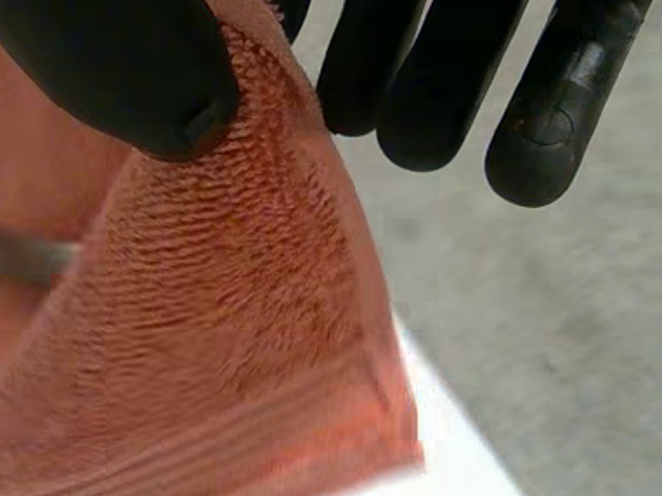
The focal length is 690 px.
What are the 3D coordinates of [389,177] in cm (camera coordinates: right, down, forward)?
(6.4, -7.8, 75.1)

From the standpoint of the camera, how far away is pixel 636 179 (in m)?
0.637

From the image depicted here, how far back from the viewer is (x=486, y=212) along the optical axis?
708 millimetres

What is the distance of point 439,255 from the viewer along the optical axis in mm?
739

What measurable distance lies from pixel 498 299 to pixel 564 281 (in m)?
0.070

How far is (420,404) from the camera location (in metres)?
0.696

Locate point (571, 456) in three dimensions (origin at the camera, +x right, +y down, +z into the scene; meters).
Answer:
(0.242, 0.209, 0.712)

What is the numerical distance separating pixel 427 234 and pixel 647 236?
0.710ft

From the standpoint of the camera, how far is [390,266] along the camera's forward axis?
0.766 meters

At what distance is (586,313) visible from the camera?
680 millimetres

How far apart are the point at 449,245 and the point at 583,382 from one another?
7.39 inches

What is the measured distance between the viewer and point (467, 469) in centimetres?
68.7

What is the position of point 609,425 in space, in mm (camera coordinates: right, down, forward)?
(272, 173, 688)

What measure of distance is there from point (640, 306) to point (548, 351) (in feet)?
0.329

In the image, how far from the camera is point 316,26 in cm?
76.0

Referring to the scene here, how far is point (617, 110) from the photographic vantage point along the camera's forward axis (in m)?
0.633
